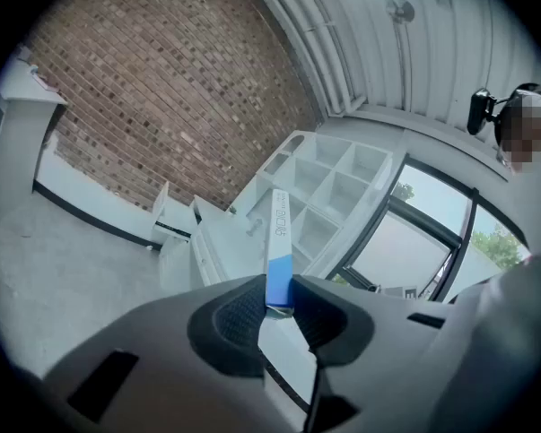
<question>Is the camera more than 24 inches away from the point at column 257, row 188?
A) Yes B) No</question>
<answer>A</answer>
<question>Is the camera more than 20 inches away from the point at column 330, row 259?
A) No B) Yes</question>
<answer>B</answer>
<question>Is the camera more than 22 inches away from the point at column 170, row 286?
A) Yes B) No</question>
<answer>A</answer>
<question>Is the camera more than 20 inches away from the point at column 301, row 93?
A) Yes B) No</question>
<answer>A</answer>
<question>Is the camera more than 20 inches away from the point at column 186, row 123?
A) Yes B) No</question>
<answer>A</answer>
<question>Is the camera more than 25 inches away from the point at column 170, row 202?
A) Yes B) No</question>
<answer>A</answer>
